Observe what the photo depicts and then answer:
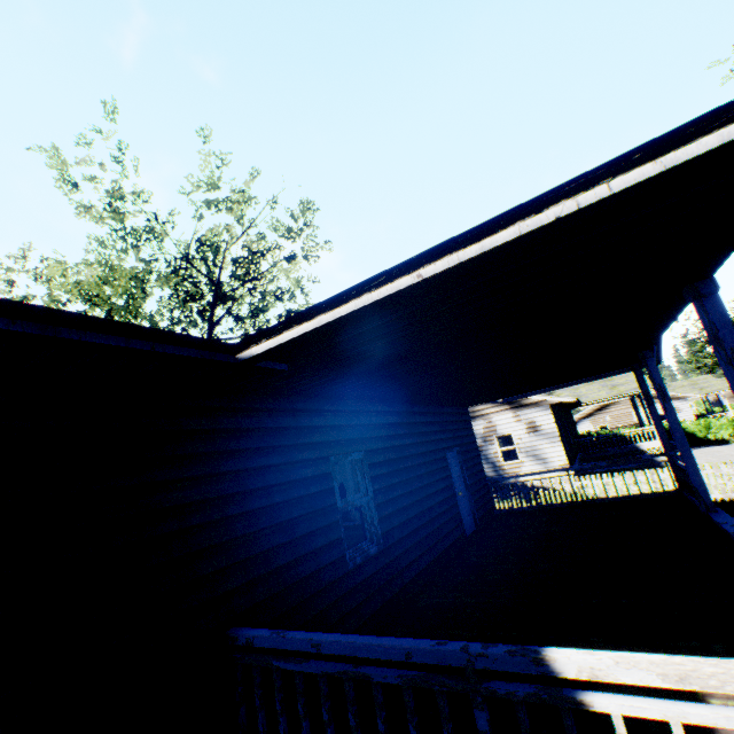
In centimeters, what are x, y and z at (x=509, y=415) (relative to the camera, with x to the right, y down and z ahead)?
(767, 262, 1972)

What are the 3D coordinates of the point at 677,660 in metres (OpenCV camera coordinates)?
(1.61, 1.52, 1.91)

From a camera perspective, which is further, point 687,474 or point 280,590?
point 687,474

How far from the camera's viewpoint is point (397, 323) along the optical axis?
330 centimetres

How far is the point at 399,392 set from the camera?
6.96 meters

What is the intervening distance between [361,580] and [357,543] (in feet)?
21.8

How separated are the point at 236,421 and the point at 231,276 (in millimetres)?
21241

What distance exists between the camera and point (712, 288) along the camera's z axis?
381 cm

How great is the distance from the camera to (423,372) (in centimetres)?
556

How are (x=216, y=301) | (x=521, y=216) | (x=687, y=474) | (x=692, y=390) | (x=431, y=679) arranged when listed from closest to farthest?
(x=521, y=216) < (x=431, y=679) < (x=687, y=474) < (x=216, y=301) < (x=692, y=390)

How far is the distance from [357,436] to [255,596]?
9.84ft

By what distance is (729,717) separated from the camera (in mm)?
1760

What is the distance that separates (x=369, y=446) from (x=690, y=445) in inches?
1280

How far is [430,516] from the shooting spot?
790 cm

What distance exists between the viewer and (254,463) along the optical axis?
441 cm

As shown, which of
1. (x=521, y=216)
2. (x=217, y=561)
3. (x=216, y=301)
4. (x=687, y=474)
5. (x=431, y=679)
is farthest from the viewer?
(x=216, y=301)

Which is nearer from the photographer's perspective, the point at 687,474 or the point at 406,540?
the point at 406,540

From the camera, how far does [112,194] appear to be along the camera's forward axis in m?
17.2

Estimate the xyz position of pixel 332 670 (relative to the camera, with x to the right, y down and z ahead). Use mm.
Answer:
(-278, 2407, 2912)

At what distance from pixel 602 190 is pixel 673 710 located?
2.64 m

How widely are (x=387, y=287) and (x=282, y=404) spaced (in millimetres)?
3219

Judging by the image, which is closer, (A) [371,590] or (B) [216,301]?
(A) [371,590]

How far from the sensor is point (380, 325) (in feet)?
10.6
